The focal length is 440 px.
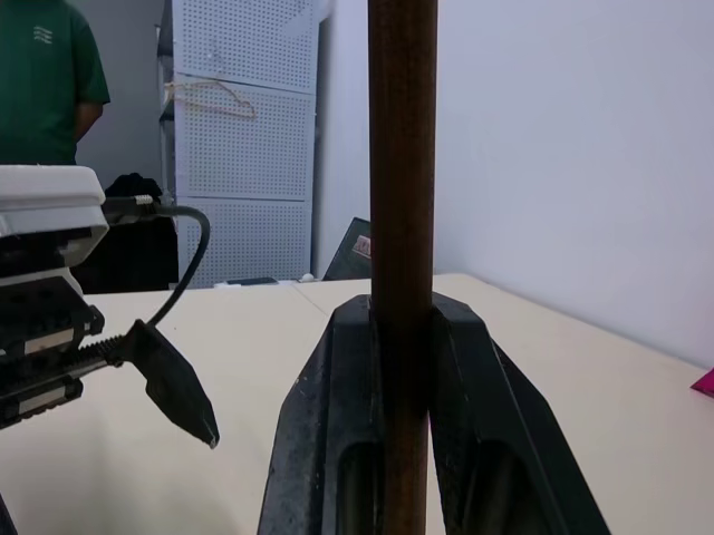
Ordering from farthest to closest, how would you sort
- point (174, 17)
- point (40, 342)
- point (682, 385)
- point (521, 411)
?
point (174, 17) > point (682, 385) > point (40, 342) > point (521, 411)

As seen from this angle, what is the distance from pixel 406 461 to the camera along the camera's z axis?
0.296ft

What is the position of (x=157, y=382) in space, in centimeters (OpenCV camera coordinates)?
(-9.4, 5.6, 21.2)

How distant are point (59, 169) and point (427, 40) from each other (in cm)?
16.2

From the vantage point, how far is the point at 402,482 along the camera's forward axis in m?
0.092

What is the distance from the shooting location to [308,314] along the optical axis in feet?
1.958

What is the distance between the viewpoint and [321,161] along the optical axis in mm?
1304

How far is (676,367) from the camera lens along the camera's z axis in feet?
1.727

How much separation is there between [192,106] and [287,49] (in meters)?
0.305

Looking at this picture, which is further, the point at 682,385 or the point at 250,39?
the point at 250,39

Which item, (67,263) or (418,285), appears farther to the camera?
(67,263)

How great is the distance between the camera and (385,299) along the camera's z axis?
3.24 inches

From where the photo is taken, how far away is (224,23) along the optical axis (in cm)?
112.6

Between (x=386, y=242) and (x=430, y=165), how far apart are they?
0.015 meters

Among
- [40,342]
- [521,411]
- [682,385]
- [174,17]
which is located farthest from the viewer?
[174,17]

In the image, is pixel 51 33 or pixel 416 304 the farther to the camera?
pixel 51 33

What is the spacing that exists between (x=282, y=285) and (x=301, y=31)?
850 mm

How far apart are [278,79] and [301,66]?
0.080 metres

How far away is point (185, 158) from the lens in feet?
3.847

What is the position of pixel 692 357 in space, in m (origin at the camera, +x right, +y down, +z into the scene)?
(0.424, 0.111, 0.541)

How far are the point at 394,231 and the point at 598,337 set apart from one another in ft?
2.068

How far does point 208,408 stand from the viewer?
0.202 m

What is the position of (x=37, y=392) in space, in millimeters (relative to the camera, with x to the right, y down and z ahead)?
(-138, 55, 192)
